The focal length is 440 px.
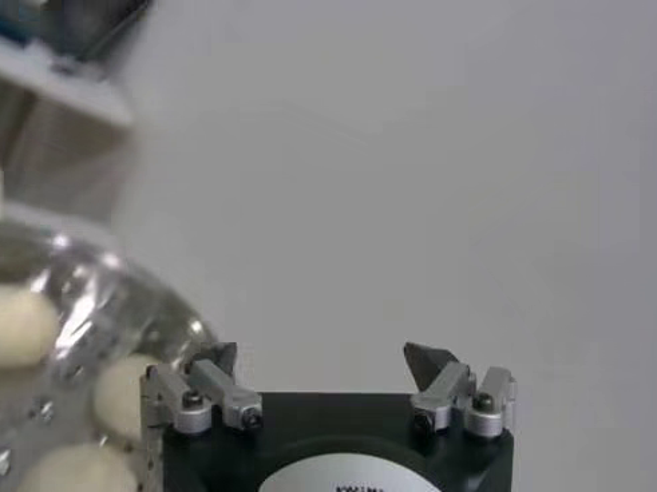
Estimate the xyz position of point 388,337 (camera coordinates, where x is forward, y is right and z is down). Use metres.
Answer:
(0.475, 0.064, 0.098)

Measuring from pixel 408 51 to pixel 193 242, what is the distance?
0.442 metres

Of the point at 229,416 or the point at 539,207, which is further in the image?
the point at 539,207

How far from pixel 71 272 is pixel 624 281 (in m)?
0.499

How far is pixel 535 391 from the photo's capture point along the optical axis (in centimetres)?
38.2

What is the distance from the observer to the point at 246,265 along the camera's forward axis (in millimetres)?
635

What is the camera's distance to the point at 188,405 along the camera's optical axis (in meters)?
0.143

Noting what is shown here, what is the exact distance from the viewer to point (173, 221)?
2.549 ft

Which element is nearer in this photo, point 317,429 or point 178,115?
point 317,429

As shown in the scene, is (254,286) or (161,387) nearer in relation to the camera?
(161,387)

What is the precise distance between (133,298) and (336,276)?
231 millimetres

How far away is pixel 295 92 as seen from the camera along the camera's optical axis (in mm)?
637

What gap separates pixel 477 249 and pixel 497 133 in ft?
0.384

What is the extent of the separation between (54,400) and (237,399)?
0.937 ft

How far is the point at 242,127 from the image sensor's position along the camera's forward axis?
2.300ft

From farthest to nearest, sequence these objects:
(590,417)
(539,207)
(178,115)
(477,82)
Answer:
(178,115), (477,82), (539,207), (590,417)

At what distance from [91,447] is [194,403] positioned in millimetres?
260

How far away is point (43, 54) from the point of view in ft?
2.535

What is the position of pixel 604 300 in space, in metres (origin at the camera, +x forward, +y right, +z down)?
(0.363, 0.221, 0.044)

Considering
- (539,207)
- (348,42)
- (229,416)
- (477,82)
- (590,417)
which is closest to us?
(229,416)

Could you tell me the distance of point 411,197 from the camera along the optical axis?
0.488 meters

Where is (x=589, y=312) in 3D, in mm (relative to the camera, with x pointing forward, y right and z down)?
(368, 212, 54)

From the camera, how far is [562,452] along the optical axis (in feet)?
1.185
